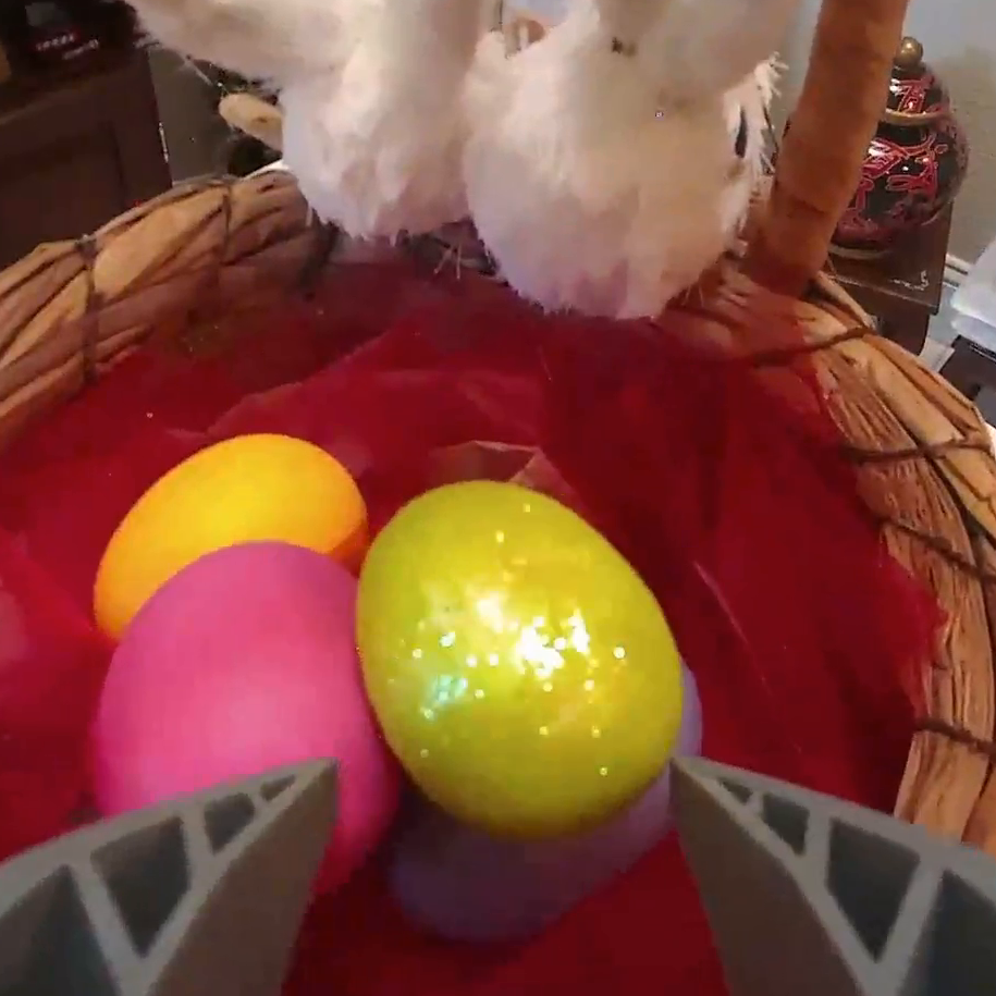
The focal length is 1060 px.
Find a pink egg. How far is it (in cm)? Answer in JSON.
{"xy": [238, 664], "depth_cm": 12.3}
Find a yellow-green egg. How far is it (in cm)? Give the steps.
Pixel: (519, 656)
Edges: (428, 493), (600, 822)
Size in pixels = sqrt((600 - 428)^2 + (822 - 493)^2) = 371 px
Actual size: about 4.2 cm
Depth = focal length * actual size / size in pixels = 1060 * 4.2 / 371 = 12.0 cm
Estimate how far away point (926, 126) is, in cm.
115.0
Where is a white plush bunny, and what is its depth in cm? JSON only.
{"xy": [616, 161], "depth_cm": 18.5}
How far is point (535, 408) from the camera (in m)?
0.239
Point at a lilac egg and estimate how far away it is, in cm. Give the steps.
Pixel: (471, 888)
Edges: (386, 875), (648, 849)
Size in pixels = sqrt((648 - 386)^2 + (875 - 849)^2) = 263 px
Actual size: about 3.5 cm
Depth = focal length * actual size / size in pixels = 1060 * 3.5 / 263 = 14.1 cm
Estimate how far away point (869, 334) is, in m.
0.208
